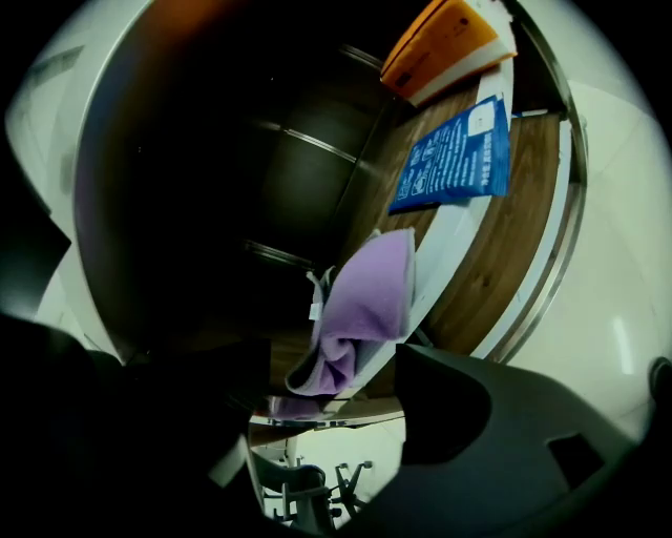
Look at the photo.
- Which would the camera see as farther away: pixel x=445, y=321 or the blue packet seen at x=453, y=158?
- Pixel x=445, y=321
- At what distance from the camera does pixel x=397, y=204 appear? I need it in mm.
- Approx. 151 millimetres
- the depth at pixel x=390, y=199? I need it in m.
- Approx. 0.185 metres
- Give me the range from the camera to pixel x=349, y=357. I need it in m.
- Approx. 0.130 metres
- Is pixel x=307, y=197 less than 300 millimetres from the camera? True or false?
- False
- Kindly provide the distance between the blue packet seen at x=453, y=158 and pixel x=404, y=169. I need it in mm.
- Approx. 71 millimetres
